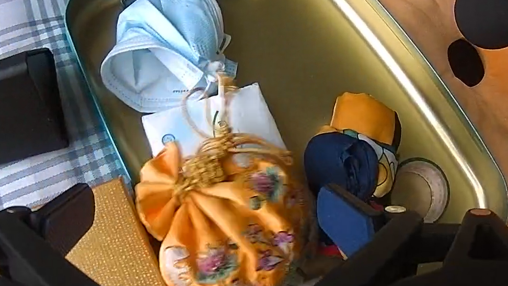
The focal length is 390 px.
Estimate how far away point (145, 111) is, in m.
0.245
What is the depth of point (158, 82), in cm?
25.4
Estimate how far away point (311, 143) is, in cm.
22.3
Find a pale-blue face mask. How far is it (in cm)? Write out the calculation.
Position in the image: (171, 42)
Endpoints: (101, 70), (222, 30)
Apparent size = √((222 − 101)² + (70 − 30)²) = 127 px
Physical size ≈ 8.3 cm
Distance from the camera = focal length × physical size ÷ apparent size = 390 × 8.3 ÷ 127 = 25.5 cm
